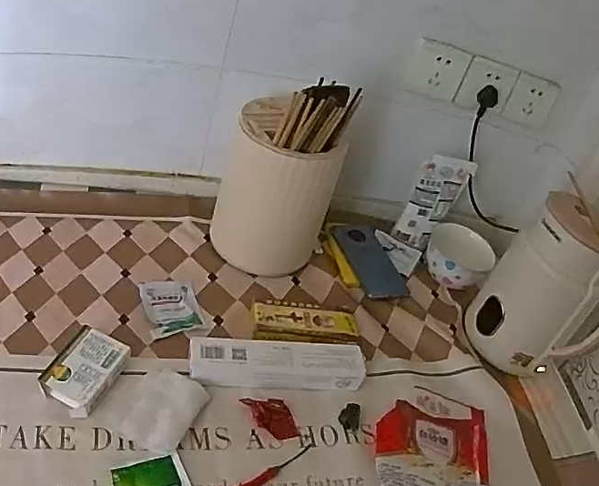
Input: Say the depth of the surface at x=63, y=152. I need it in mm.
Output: 758 mm
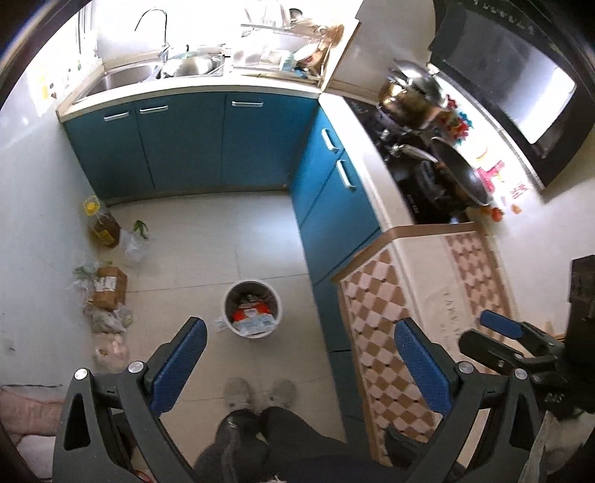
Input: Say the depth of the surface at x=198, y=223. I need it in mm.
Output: 1184 mm
